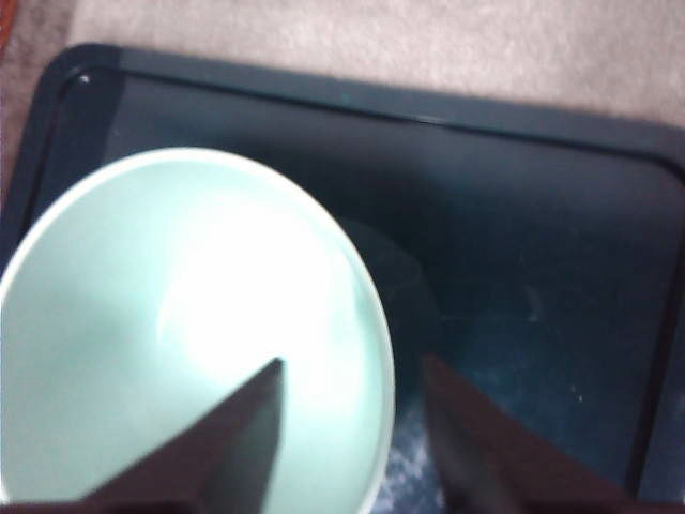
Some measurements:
Q: Sideways, where's the bowl at pixel (161, 321) compared to the fingertips?
A: Left by 7.1 centimetres.
Q: Camera distance of the bowl at pixel (161, 321)?
A: About 17.9 centimetres.
